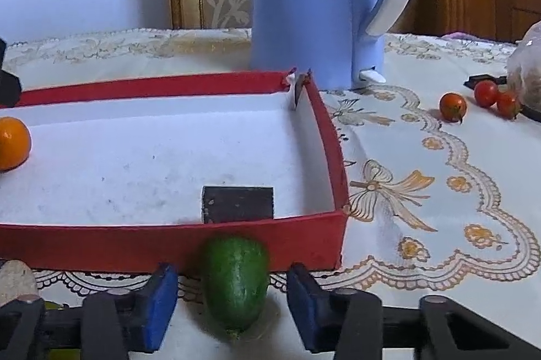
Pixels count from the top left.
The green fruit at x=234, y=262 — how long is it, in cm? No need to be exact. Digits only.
4
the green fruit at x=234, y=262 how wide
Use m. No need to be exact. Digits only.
0.03
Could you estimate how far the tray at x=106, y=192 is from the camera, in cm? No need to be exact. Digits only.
26
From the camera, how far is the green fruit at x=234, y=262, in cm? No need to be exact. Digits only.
17
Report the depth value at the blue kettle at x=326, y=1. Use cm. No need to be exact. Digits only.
36
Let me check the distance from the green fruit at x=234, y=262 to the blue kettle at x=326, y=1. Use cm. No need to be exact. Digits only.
29
